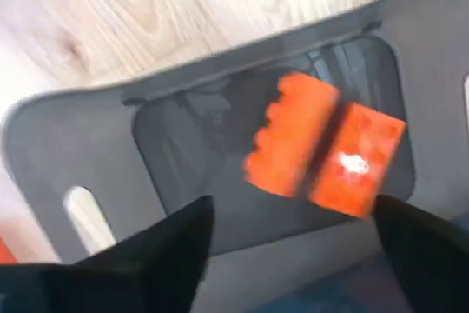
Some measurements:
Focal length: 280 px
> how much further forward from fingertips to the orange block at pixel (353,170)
4.8 cm
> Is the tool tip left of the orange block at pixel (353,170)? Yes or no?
yes
